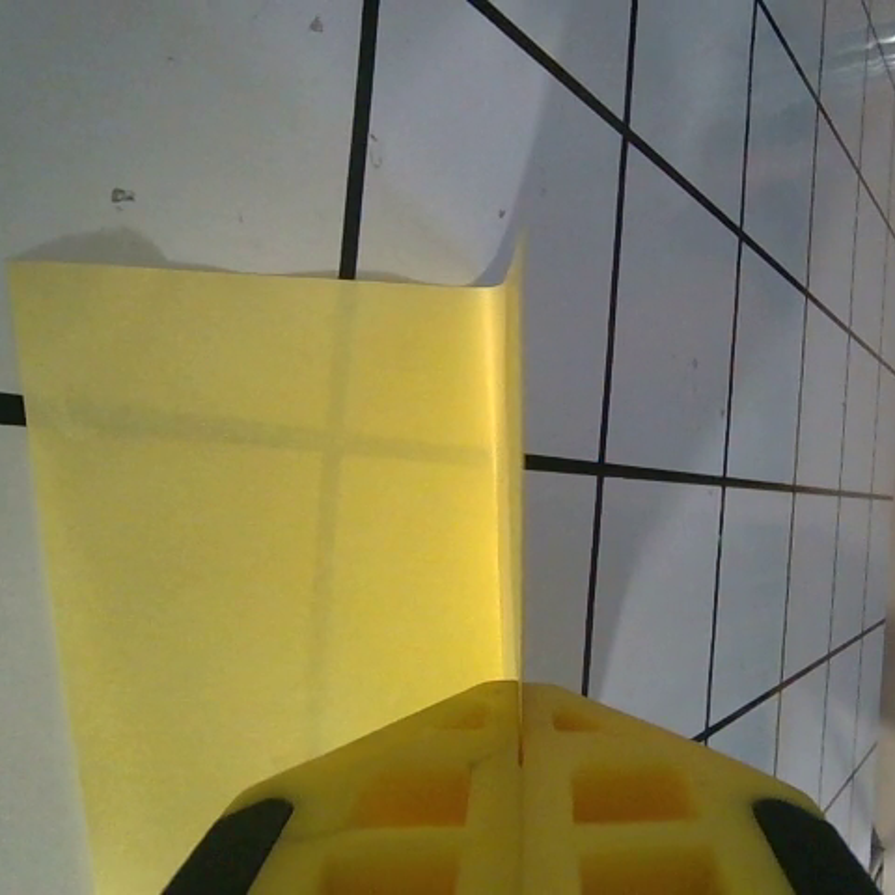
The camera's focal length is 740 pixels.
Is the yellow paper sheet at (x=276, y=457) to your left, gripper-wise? Yes.
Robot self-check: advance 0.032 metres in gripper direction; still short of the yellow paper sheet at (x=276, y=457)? Yes.
